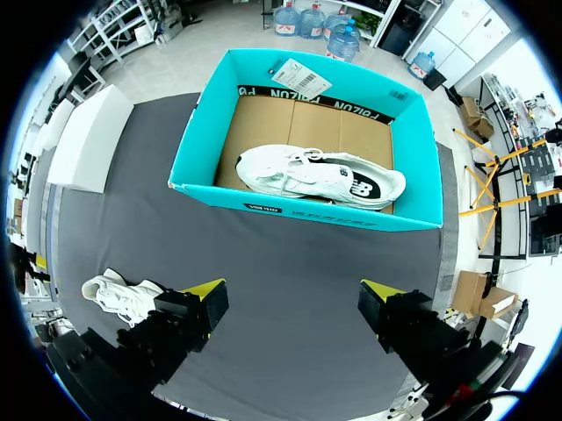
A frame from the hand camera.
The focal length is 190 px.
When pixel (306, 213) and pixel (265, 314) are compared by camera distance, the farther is pixel (265, 314).
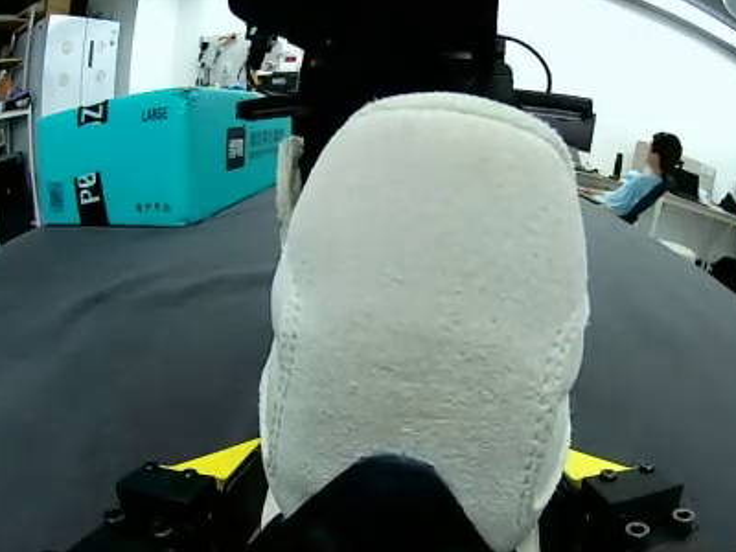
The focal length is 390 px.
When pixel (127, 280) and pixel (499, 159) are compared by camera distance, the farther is pixel (127, 280).
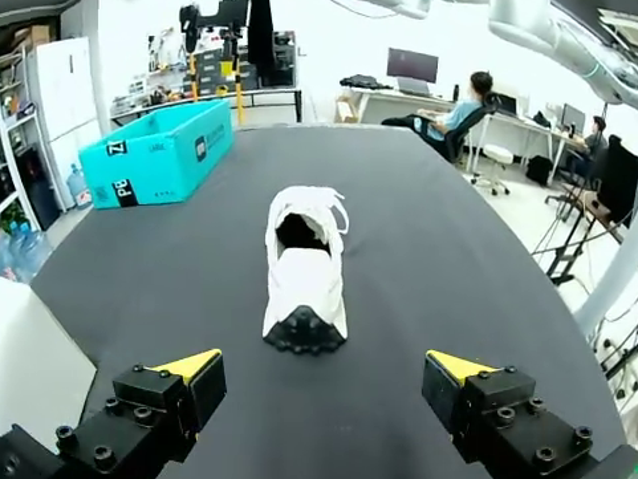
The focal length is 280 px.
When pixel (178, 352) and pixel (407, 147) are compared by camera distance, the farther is pixel (407, 147).
